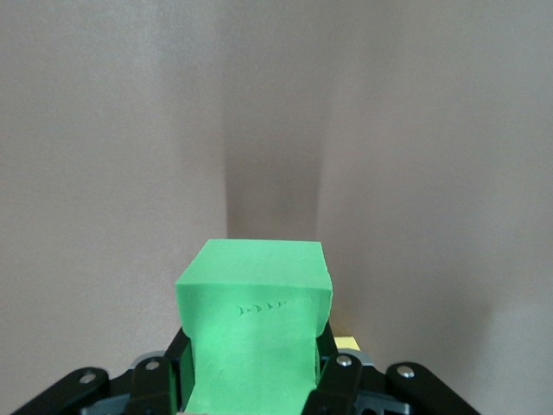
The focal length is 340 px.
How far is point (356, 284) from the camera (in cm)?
26.5
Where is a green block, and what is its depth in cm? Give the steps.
Location: (254, 298)
Edge pixels: (183, 327), (323, 327)
Apparent size = 323 − 183 = 140 px
True size ≈ 5.6 cm
Depth = focal length × true size / apparent size = 340 × 5.6 / 140 = 13.6 cm
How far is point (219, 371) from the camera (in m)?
0.135
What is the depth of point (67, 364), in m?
0.243
